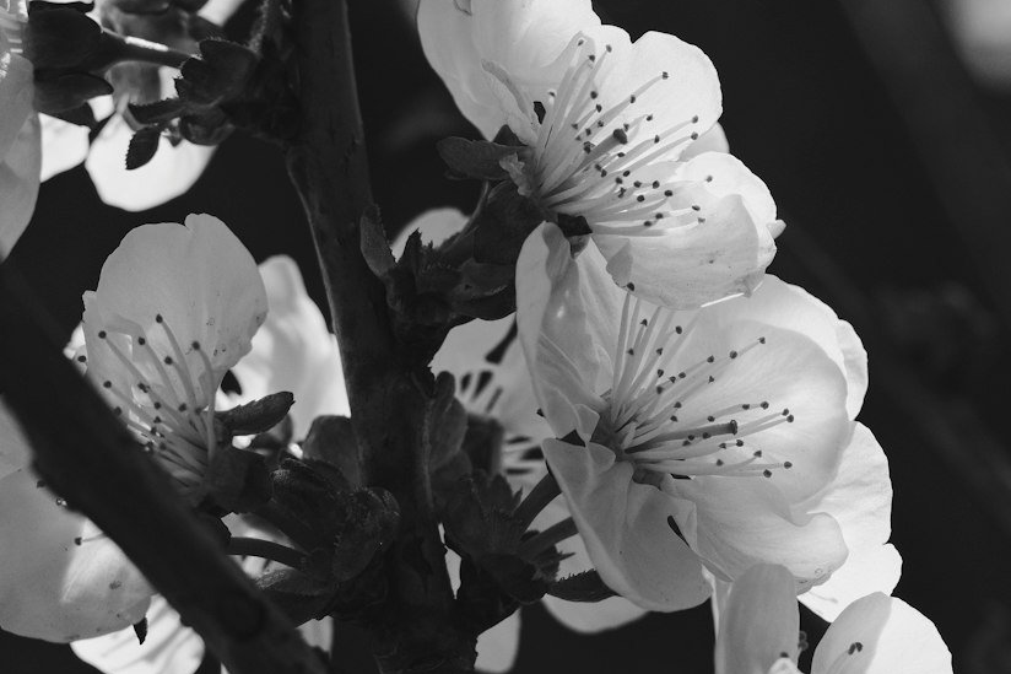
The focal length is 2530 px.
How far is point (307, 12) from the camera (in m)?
0.214
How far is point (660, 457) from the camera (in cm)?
21.0
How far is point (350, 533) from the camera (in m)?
0.195
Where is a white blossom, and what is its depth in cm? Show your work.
Pixel: (701, 430)
Endpoints: (518, 301), (896, 566)
Size in pixels = √((896 - 518)² + (566 - 301)²) = 462 px
Real size ≈ 3.7 cm
Depth = focal length × real size / size in pixels = 2530 × 3.7 / 462 = 20.3 cm
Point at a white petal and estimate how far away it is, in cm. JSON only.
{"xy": [503, 22], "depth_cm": 20.5}
